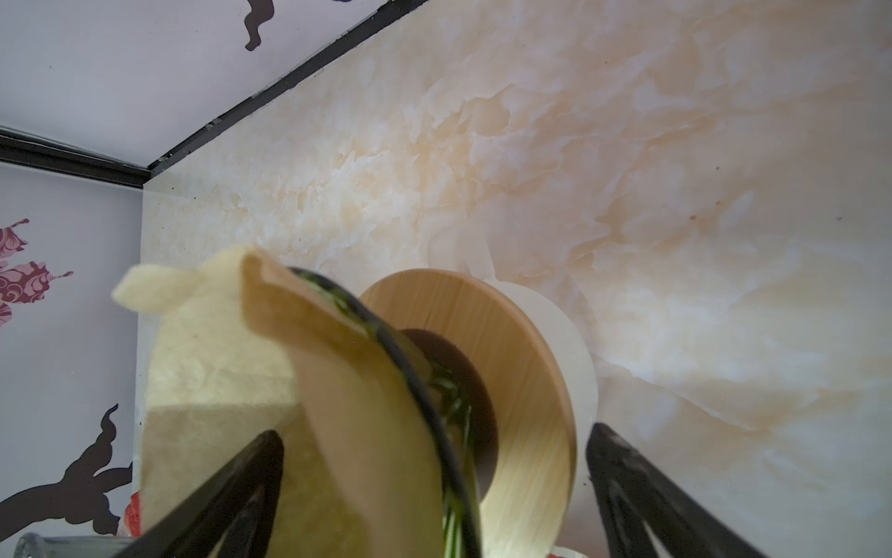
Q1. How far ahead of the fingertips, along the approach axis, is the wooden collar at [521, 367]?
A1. 7 mm along the approach axis.

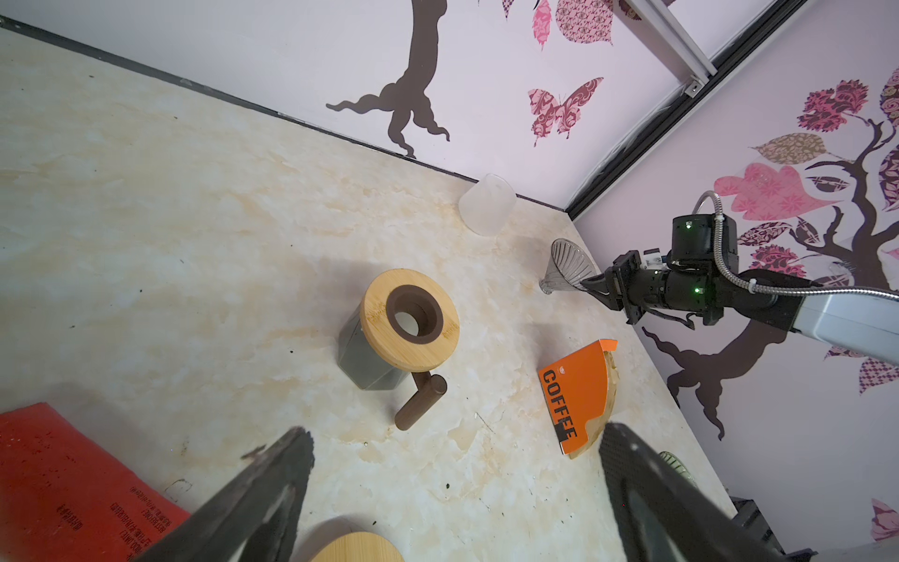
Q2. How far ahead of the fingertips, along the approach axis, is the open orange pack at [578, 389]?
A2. 257 mm along the approach axis.

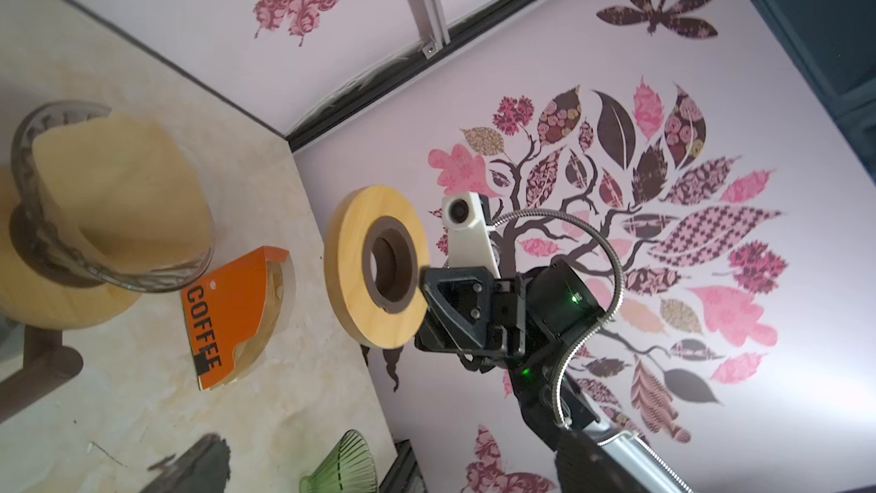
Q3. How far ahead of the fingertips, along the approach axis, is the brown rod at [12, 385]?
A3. 89 mm along the approach axis.

